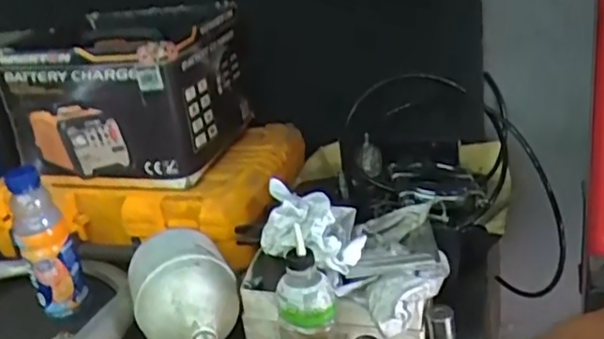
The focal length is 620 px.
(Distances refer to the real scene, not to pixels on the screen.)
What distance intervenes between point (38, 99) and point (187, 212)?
0.254 m

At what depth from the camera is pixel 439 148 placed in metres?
1.009

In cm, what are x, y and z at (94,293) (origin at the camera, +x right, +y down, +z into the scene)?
(-27.9, 16.7, 82.5)

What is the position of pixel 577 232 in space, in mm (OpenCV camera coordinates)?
(398, 91, 904)

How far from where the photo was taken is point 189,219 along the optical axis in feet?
2.631

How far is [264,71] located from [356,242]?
0.339 metres

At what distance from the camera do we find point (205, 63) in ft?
2.737

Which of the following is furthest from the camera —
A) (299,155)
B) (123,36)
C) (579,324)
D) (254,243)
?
(299,155)

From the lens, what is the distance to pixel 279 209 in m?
0.721

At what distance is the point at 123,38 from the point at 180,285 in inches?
15.08

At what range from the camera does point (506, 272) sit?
94.7 cm

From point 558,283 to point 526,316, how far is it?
9.3cm

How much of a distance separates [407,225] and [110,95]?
1.346ft

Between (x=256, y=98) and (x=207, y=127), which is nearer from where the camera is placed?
(x=207, y=127)

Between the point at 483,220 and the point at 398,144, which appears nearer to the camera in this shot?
the point at 483,220

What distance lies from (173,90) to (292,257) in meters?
0.286

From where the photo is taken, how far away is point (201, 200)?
2.652 ft

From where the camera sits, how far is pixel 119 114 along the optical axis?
79.7 cm

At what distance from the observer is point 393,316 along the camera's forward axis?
2.086 ft

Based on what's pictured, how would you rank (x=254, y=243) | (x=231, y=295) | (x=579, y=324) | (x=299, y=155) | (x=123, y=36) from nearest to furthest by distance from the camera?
(x=579, y=324)
(x=231, y=295)
(x=254, y=243)
(x=123, y=36)
(x=299, y=155)

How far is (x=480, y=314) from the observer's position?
772 mm

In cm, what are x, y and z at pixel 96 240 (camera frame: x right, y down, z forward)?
(-30.6, 10.5, 91.3)
